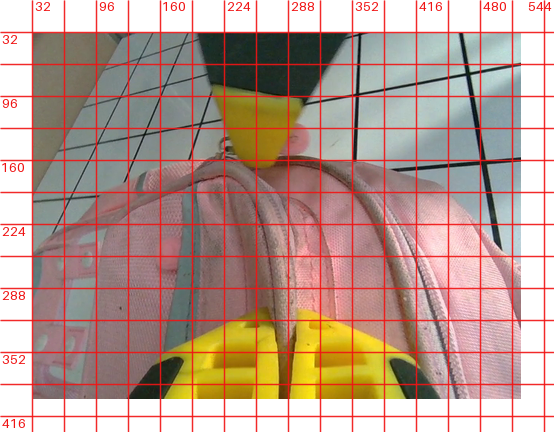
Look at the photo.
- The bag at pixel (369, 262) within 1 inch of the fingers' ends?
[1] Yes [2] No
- 2
